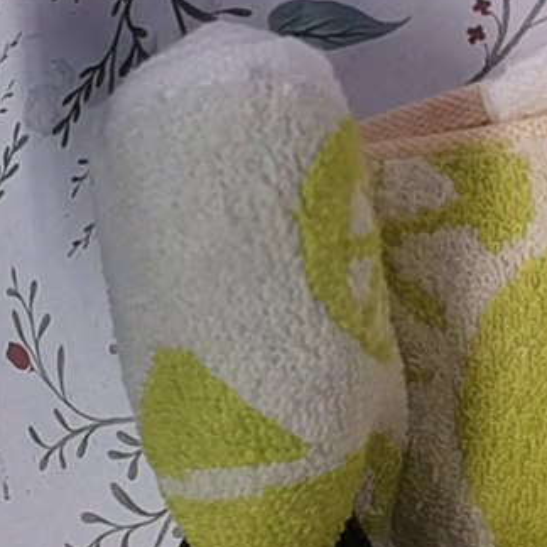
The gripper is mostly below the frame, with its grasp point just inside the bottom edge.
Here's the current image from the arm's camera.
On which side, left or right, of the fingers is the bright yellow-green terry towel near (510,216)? Going by the photo, right.
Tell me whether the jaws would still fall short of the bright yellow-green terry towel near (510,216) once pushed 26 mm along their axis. no
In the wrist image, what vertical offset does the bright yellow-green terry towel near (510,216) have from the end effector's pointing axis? About 53 mm up.
